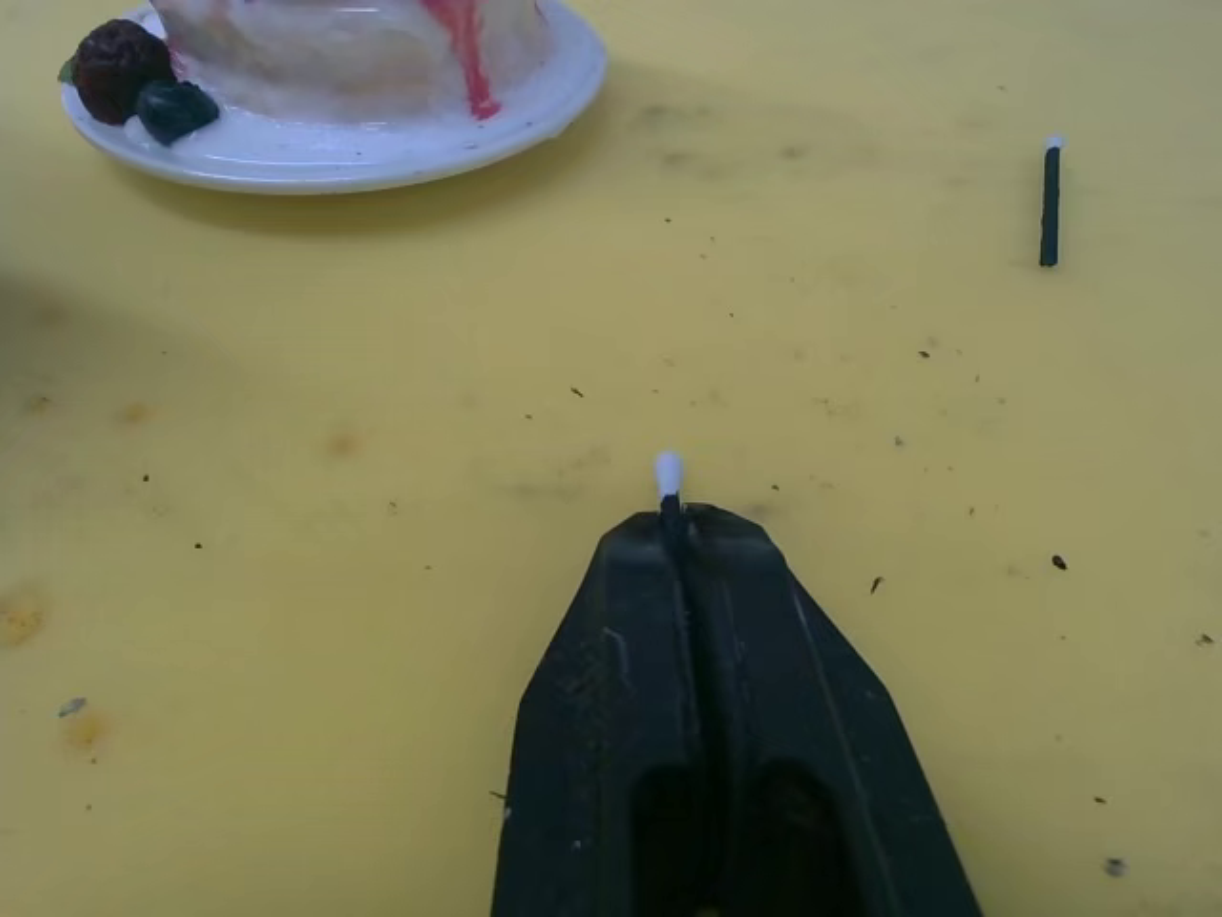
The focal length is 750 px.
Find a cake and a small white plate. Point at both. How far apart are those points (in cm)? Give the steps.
Cake: pixel (281, 58), depth ≈ 13.7 cm
Small white plate: pixel (252, 153), depth ≈ 14.3 cm
Difference in the image plane ≈ 1.7 cm
Depth difference = 14.3 − 13.7 = 0.6 cm
Distance = √(difference in the image plane² + depth difference²) = √(1.7² + 0.6²) = 1.8 cm
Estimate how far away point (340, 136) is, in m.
0.146
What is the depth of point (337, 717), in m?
0.085
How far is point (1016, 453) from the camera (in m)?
0.115
